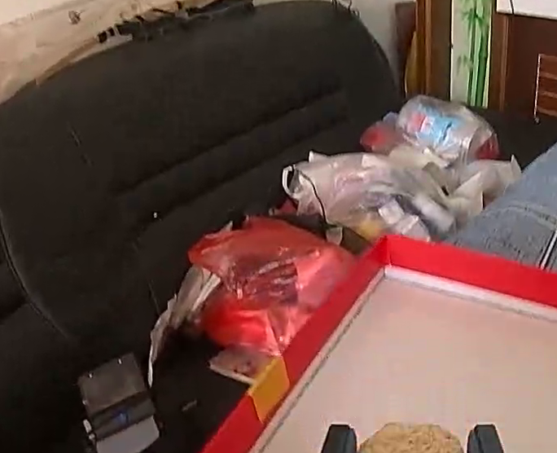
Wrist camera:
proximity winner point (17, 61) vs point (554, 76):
point (17, 61)
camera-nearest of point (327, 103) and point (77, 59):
point (77, 59)
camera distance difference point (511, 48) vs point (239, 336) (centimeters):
49.6
